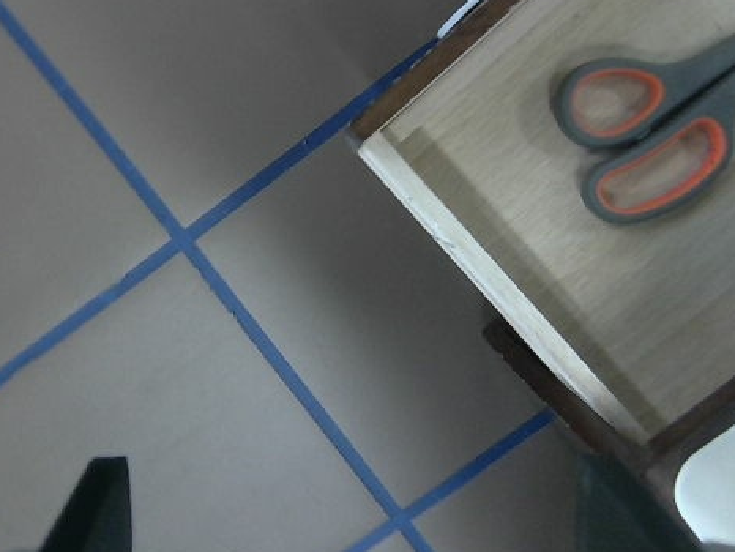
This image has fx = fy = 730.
In the gripper's camera frame: up or down to point at the scissors?
up

Relative to where the hand is now, is the scissors left or right?
right

how far do I still have to push forward to be even with the scissors
(in cm) Leave out the unit.
18.2

